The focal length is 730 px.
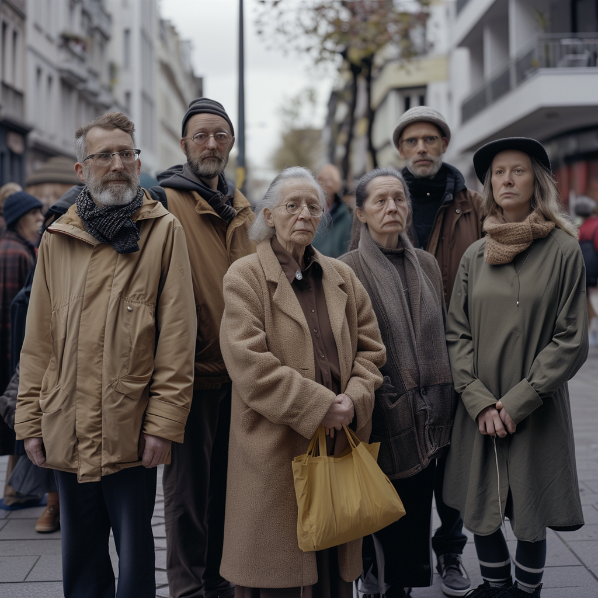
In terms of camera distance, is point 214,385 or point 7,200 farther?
point 7,200

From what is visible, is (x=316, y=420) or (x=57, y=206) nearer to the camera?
(x=316, y=420)

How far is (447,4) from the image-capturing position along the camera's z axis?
3272 centimetres

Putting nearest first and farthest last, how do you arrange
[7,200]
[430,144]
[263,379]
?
[263,379], [430,144], [7,200]

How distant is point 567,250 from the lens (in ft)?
10.9

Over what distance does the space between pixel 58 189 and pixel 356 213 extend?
11.9 ft

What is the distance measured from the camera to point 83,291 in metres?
2.98

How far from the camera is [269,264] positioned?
312 cm

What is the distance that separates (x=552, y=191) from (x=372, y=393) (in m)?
1.31

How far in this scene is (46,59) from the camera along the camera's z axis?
30109 mm

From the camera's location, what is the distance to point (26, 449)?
306 centimetres

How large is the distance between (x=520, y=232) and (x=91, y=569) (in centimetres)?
240

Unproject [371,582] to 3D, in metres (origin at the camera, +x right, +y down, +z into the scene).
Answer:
(0.36, 1.42, 3.67)

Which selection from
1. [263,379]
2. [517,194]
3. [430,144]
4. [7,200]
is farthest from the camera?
[7,200]

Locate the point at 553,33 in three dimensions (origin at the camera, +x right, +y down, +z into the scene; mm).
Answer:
(7435, -7741, 21312)

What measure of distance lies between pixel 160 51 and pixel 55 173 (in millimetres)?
55496

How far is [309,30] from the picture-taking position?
1686cm

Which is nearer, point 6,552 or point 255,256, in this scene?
point 255,256

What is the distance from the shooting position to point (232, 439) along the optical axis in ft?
10.3

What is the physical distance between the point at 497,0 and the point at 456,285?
2123 cm

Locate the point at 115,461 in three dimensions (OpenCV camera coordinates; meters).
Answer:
(-0.73, 0.65, 2.92)

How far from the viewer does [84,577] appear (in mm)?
3072

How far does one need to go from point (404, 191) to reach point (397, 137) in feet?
2.25
